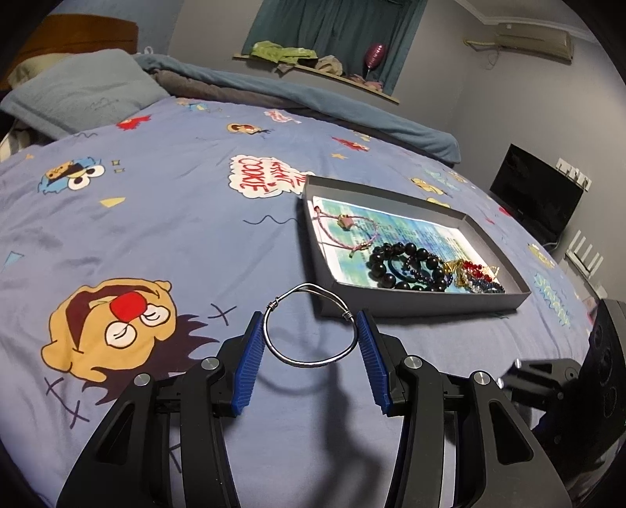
### Where in the image can you see the bed? If something is missing from the image, reply "skip".
156,242

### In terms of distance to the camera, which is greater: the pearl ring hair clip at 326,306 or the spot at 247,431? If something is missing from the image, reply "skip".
skip

### Is a grey tray visible? Return a boolean.
true

